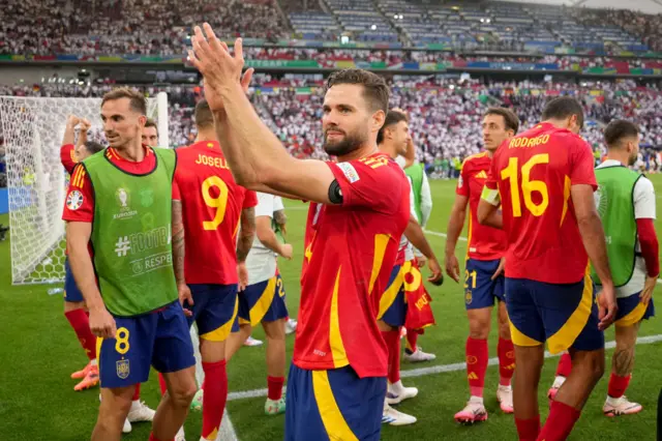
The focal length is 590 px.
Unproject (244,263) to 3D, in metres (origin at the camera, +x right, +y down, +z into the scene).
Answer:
(-0.62, 0.31, 4.24)

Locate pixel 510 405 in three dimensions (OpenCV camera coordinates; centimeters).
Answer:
(137, 141, 451)

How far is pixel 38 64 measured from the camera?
44.1 meters

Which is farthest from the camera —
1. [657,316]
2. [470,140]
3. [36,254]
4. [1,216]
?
[470,140]

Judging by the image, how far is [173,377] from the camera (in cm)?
317

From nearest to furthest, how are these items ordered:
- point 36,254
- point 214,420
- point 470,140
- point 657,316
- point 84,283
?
point 84,283 → point 214,420 → point 657,316 → point 36,254 → point 470,140

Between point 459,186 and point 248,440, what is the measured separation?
2555mm

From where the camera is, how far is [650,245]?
3.93 m

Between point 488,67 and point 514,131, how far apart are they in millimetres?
52894

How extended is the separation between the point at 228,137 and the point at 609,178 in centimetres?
315

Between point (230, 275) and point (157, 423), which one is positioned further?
point (230, 275)

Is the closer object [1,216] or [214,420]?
[214,420]

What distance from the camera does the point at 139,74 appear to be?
44938mm

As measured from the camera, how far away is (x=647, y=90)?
56.4 meters

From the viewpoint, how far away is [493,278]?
4.35m

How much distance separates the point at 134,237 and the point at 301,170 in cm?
156

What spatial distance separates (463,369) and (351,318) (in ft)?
11.7

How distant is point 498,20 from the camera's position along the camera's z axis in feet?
209

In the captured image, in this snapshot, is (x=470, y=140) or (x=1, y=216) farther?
(x=470, y=140)

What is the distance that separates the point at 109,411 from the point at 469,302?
2.76m

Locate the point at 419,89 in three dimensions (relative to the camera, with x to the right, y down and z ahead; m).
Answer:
(7.37, -10.90, 49.16)

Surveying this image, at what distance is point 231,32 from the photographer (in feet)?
167

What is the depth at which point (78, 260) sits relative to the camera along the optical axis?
2.87 meters
